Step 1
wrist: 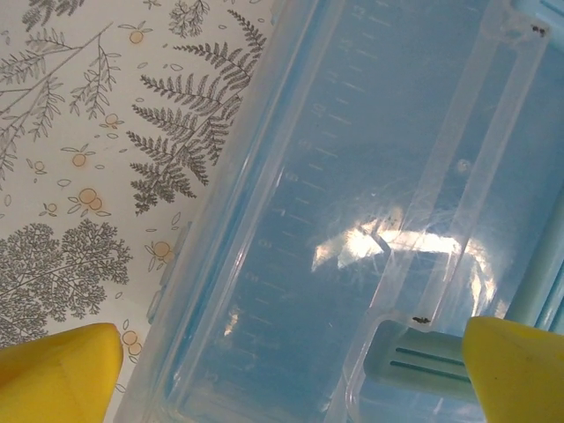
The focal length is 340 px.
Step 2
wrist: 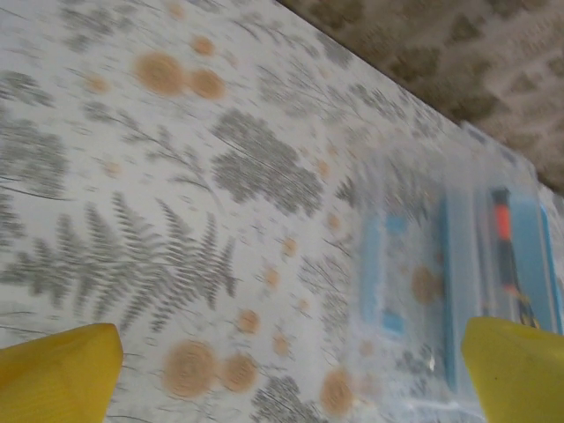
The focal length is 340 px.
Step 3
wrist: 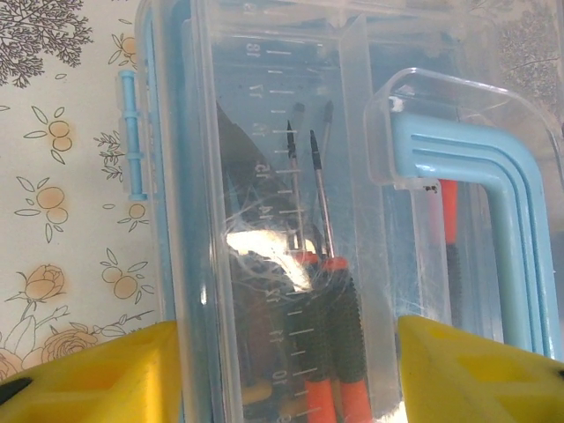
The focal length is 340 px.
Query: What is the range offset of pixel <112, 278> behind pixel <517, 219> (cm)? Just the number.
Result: 7.9
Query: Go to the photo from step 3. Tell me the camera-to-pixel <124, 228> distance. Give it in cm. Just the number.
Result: 18.9
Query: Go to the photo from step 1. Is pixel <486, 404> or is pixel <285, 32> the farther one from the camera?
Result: pixel <285, 32>
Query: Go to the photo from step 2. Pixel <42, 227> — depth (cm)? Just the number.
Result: 22.3
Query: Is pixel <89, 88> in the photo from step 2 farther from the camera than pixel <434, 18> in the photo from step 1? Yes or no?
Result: yes
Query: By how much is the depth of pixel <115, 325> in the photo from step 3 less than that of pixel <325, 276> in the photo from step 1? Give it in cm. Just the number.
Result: 3.3
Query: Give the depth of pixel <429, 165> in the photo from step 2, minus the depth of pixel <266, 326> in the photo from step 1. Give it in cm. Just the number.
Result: 26.3
